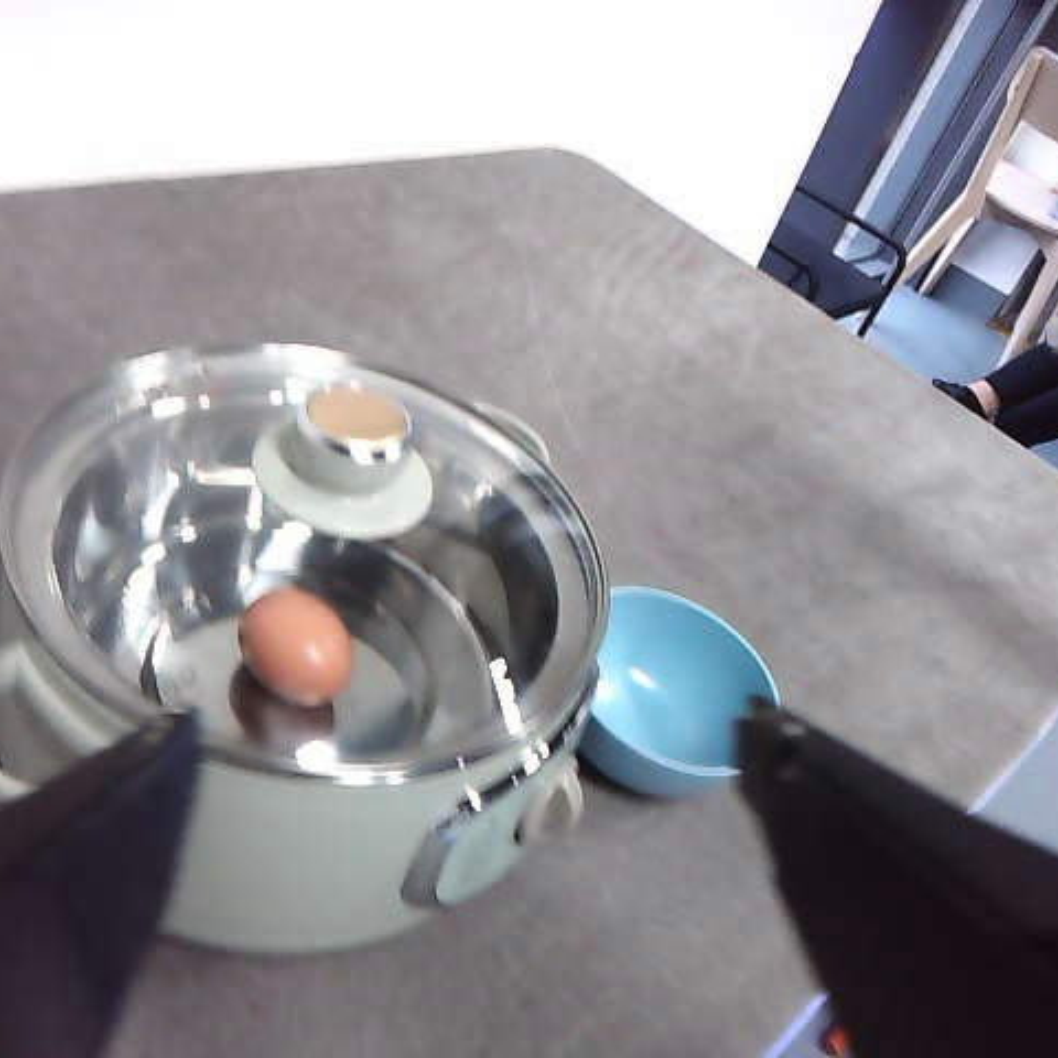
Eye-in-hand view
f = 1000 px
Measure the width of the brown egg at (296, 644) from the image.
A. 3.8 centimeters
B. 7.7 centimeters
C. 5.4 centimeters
C
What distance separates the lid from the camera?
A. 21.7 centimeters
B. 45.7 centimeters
B
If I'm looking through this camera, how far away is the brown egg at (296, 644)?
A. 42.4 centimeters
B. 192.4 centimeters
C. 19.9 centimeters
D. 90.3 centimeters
A
